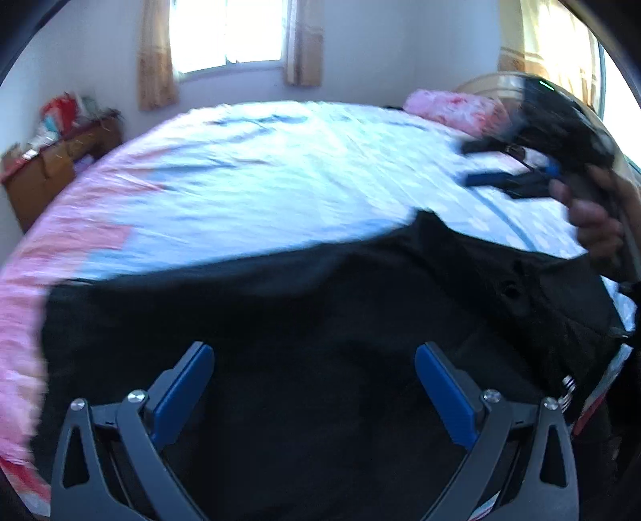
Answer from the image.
Is the surface at column 348, row 398 further away from the camera than the surface at column 404, row 342? True or false?
False.
Quick one: depth of the surface at column 347, row 264 in millimeters? Roughly is fine.
158 millimeters.
closer to camera: the surface at column 507, row 266 or the surface at column 197, row 160?
The surface at column 507, row 266.
If I'm looking through this camera, how far away is the surface at column 297, row 310 in millimeters? Roughly is fine.
135 millimeters.
quick q: the surface at column 434, row 352 under 200 millimeters from the cam? True or false?
True.
Estimate how far the surface at column 348, row 398 lies from the surface at column 404, row 342 in the physical scene. I need it in millimeters. Roughly is fine.
47 millimeters.
